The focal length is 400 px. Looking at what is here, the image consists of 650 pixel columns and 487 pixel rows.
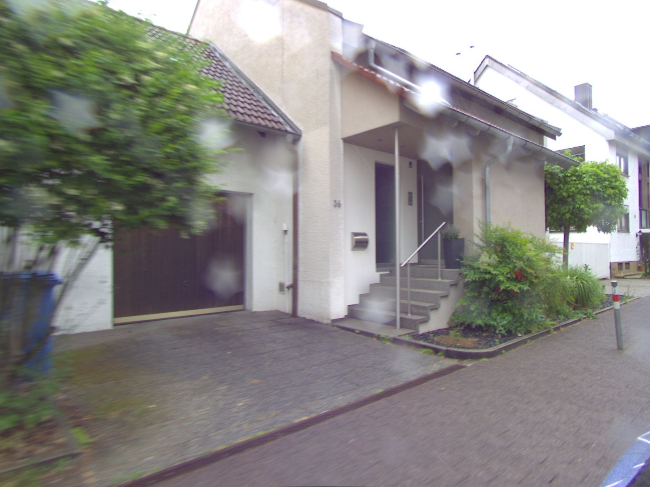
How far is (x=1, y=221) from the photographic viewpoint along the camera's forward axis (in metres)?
2.30

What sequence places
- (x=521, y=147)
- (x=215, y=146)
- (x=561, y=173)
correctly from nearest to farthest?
(x=215, y=146) → (x=521, y=147) → (x=561, y=173)

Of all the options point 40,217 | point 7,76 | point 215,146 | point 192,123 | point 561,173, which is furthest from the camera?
point 561,173

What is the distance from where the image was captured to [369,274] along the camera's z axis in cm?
796

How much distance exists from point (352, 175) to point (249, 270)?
9.16ft

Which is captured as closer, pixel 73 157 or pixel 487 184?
pixel 73 157

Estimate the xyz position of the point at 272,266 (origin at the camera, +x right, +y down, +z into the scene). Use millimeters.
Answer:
(-1086, 464, 8416)

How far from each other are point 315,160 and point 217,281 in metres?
2.93

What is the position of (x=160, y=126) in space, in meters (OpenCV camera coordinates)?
(-1.16, -0.80, 2.84)

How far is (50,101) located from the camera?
2.57m

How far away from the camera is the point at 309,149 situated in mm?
7597

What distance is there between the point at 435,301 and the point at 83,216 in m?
5.63

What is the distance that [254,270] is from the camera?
8.15 m

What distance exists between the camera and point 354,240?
7.67 m

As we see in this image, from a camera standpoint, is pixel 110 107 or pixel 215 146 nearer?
pixel 110 107

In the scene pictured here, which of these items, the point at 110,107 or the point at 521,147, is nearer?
the point at 110,107

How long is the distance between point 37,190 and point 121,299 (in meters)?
4.69

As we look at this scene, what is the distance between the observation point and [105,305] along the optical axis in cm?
634

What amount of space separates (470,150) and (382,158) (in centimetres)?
170

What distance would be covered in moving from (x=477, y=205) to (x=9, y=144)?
7.28 metres

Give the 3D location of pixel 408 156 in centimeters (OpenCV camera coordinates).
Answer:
(183, -185, 883)

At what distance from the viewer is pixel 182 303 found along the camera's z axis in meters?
7.38

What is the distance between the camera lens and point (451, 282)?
7012mm
